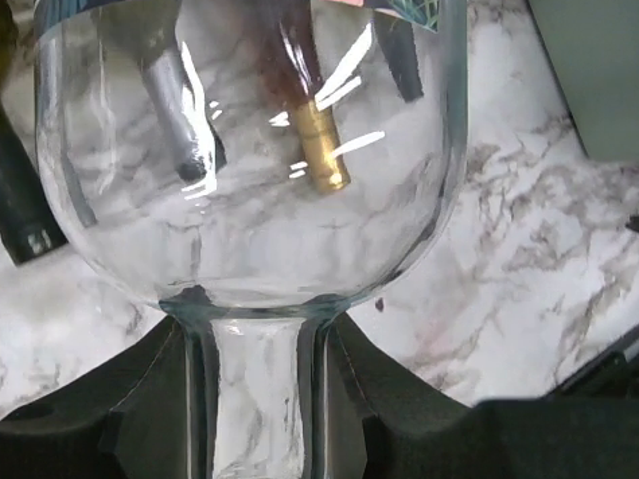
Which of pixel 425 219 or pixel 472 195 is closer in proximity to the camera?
pixel 425 219

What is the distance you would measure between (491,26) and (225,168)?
0.426 m

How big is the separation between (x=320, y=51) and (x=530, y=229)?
1.358 feet

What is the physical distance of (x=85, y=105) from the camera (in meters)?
0.086

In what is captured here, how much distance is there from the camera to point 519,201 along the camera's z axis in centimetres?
45.0

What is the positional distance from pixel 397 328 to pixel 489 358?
0.300 ft

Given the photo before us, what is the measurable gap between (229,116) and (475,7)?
418 mm

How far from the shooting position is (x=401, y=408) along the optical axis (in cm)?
7.5

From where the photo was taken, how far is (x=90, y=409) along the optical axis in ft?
0.234

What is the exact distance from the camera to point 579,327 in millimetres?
476

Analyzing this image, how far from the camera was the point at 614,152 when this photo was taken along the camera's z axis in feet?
1.506

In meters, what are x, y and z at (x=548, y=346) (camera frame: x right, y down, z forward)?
(0.194, 0.091, 0.458)

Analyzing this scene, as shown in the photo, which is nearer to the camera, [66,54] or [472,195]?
[66,54]

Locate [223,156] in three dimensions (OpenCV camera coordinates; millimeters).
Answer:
(-15, -13, 84)

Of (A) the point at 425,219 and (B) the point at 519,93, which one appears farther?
(B) the point at 519,93

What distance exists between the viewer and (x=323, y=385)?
12.2cm

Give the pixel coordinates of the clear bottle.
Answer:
(254, 185)

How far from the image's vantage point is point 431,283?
405 millimetres
